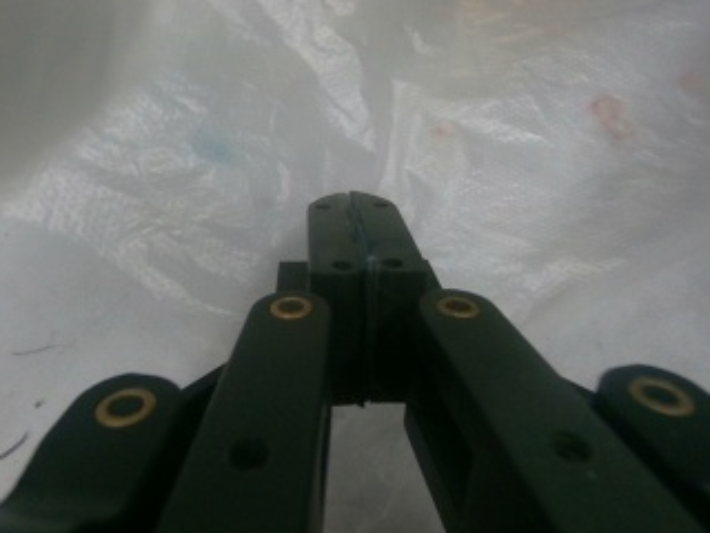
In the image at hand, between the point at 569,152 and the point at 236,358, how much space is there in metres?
0.103

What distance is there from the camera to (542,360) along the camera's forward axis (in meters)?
0.068

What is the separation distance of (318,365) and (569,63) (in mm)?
123

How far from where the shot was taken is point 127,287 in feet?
0.343

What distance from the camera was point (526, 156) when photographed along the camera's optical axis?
0.125 m

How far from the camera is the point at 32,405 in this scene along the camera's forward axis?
0.093 metres

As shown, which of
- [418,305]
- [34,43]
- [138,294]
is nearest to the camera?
[418,305]

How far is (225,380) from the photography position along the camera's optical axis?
2.42 inches

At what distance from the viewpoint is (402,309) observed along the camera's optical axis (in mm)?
84

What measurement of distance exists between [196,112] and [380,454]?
0.316ft

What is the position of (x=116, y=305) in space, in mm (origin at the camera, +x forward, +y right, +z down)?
(103, -53, 9)

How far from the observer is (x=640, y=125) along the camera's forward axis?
133 millimetres

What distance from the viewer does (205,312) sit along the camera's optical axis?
10.3 cm

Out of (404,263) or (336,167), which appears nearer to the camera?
(404,263)

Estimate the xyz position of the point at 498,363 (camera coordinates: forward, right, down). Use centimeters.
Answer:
(6.7, 1.9, 1.3)

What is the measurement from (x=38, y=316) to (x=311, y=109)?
8.3cm

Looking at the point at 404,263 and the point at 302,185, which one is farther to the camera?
the point at 302,185

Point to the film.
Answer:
(185, 189)
